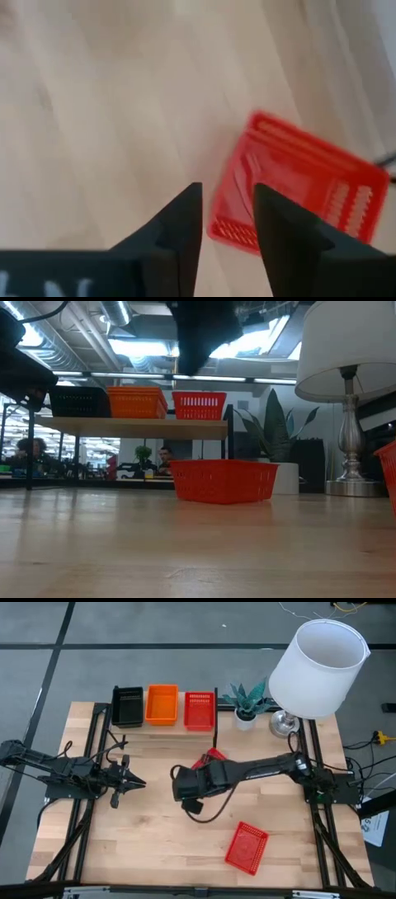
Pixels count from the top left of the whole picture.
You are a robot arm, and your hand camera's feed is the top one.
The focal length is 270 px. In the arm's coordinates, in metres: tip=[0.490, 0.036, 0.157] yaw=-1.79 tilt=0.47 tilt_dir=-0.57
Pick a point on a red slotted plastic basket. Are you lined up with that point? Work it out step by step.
Red slotted plastic basket: pixel (295, 191)
Where the gripper would land: (185, 178)
Gap right in the image ≈ 0.121 m
Gap up in the image ≈ -0.015 m
Image right, in the arm's axes = (cos(yaw), sin(yaw)) = (cos(-1.79), sin(-1.79)) = (-0.217, -0.976)
Image up, in the arm's axes = (-sin(yaw), cos(yaw)) = (0.976, -0.217)
Move = gap right * image right + gap up * image up = 0.121 * (-0.217, -0.976) + (-0.015) * (0.976, -0.217) = (-0.041, -0.115) m
Goal = tip + move = (0.490, 0.036) + (-0.041, -0.115) = (0.449, -0.079) m
Length of the move = sqrt((-0.041)^2 + (-0.115)^2) = 0.122 m
Lined up (within 0.02 m)? 0.122 >= 0.02, so no
